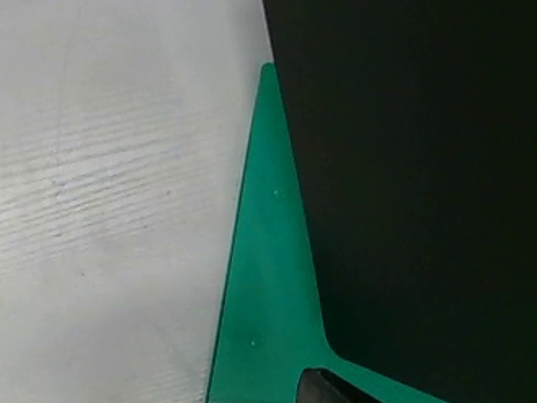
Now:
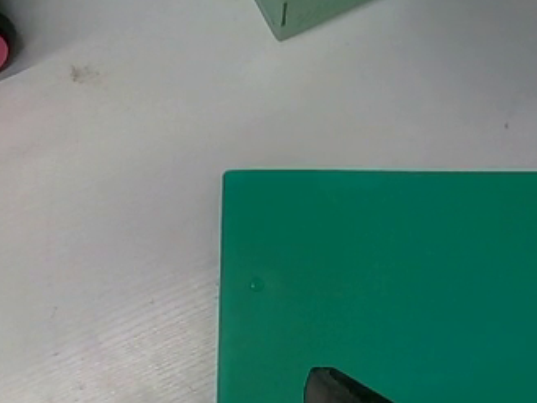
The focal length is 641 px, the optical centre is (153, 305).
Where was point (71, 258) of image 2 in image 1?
[84, 132]
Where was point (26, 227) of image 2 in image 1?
[36, 88]
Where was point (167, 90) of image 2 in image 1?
out of view
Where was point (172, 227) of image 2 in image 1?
[198, 114]
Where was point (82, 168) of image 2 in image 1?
[106, 28]
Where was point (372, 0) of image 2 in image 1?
out of view
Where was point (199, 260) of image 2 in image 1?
[223, 155]
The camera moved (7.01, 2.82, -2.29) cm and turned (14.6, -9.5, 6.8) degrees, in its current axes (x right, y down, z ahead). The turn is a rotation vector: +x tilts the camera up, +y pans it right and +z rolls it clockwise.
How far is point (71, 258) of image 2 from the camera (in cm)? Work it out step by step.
Match in image 1: (84, 132)
Lens distortion: small
Without the rotation = (84, 132) rotated by (-14.6, 9.5, -6.8) degrees = (182, 303)
Shift in x = 182 - 71 = 111 px
Pixels from centre = 182 - 153 = 29 px
Depth = (focal length * move right - pixels from centre * move ahead) / shift = (641 * 7.01 - 29 * (-2.29)) / 111 = (4493.41 - (-66.41)) / 111 = 4559.82 / 111 = 41.1 cm
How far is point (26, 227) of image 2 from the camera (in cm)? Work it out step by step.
Match in image 1: (36, 88)
Lens distortion: small
Without the rotation = (36, 88) rotated by (-14.6, 9.5, -6.8) degrees = (133, 269)
Shift in x = 133 - 26 = 107 px
Pixels from centre = 133 - 153 = -20 px
Depth = (focal length * move right - pixels from centre * move ahead) / shift = (641 * 7.01 - (-20) * (-2.29)) / 107 = (4493.41 - 45.8) / 107 = 4447.61 / 107 = 41.6 cm
